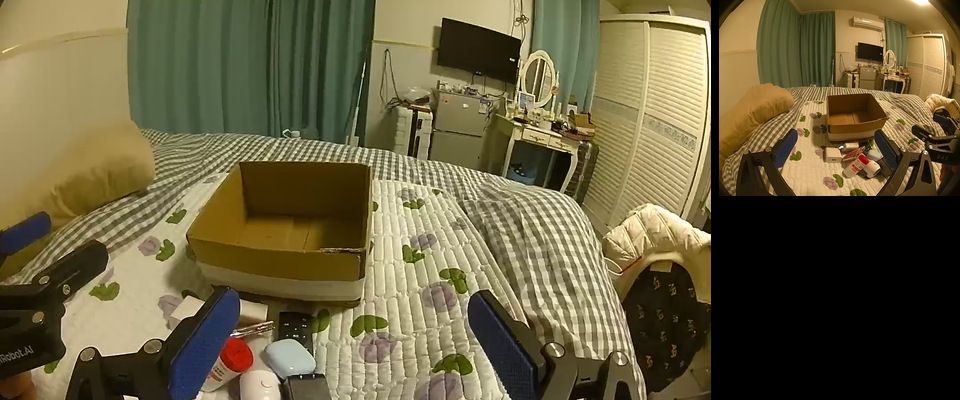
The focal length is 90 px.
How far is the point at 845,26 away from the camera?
1.81 m

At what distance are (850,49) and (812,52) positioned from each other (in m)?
0.99

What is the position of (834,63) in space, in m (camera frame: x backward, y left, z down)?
(-2.262, 0.045, -1.026)

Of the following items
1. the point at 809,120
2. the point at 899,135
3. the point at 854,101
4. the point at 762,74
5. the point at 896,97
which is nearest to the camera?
the point at 899,135

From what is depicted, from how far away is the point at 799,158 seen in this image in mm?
211

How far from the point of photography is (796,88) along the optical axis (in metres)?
0.77

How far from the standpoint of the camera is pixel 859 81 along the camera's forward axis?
2.06 m

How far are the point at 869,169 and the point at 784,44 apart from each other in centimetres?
188.9

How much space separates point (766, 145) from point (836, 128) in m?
0.23

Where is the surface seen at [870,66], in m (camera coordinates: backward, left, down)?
(-1.959, -0.825, -0.888)

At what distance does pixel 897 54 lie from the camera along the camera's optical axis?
1997mm

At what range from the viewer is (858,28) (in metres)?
1.81

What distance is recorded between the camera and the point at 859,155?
0.24m

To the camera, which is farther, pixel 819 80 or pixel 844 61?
pixel 819 80

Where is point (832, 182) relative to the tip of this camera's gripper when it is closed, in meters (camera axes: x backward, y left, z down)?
(-0.053, 0.010, 0.178)

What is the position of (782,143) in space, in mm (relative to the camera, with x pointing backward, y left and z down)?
(-72, 51, 38)

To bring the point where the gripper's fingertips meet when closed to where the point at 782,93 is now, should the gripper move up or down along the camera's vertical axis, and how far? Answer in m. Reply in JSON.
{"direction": "up", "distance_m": 0.074}

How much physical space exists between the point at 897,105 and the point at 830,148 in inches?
17.47

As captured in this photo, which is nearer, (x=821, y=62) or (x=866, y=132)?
(x=866, y=132)

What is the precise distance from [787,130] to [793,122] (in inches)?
2.27

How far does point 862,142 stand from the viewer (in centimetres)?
33.7

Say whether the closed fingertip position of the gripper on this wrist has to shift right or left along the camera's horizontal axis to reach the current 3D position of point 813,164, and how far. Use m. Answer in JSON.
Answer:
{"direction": "left", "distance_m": 0.063}

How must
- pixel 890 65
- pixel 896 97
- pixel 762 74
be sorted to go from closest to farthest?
1. pixel 896 97
2. pixel 762 74
3. pixel 890 65

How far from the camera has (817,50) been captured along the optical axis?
2.12 m

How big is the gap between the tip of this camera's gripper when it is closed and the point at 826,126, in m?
0.29

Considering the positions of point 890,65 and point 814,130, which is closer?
point 814,130

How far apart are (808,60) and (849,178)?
2.55 m
